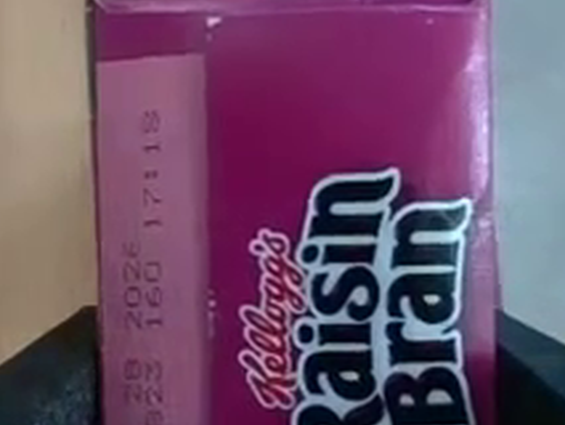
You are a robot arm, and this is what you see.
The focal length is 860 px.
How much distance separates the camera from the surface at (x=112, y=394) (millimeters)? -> Maybe 86 millimeters.
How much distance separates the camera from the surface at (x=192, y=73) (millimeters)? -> Maybe 86 millimeters.
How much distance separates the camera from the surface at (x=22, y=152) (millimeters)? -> Maybe 208 millimeters.
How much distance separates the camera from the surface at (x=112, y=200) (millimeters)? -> Maybe 87 millimeters.
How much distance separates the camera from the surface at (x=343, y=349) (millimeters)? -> Maybe 86 millimeters.
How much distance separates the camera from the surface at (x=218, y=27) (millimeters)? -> Maybe 86 millimeters.
